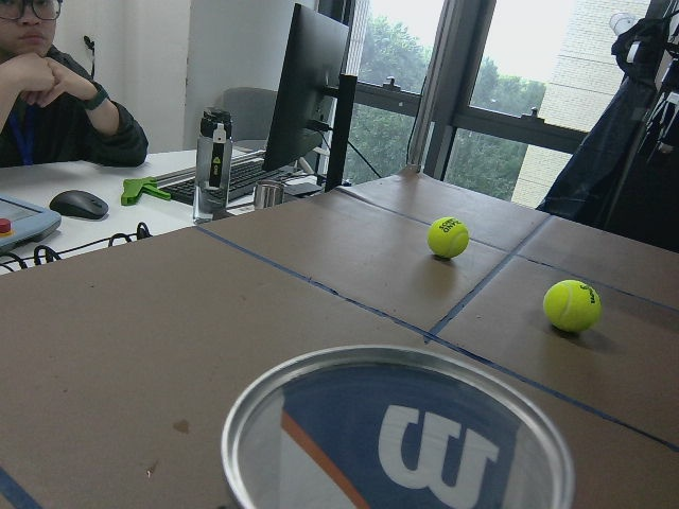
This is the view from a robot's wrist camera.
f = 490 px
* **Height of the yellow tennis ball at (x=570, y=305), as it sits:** 62 millimetres
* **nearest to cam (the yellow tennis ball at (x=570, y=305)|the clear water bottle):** The yellow tennis ball
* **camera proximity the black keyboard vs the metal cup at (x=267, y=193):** The metal cup
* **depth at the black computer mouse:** 952 millimetres
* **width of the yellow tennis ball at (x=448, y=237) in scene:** 64 millimetres
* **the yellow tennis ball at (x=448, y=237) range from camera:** 785 millimetres
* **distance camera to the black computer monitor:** 1062 millimetres
